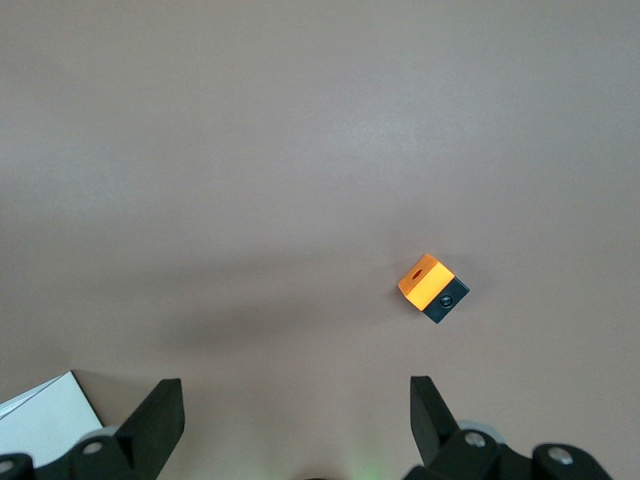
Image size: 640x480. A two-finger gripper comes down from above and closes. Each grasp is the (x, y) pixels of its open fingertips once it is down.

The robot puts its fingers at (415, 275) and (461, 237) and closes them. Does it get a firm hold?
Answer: No

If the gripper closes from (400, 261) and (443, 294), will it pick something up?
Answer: No

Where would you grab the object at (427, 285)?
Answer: [[418, 313], [450, 264]]

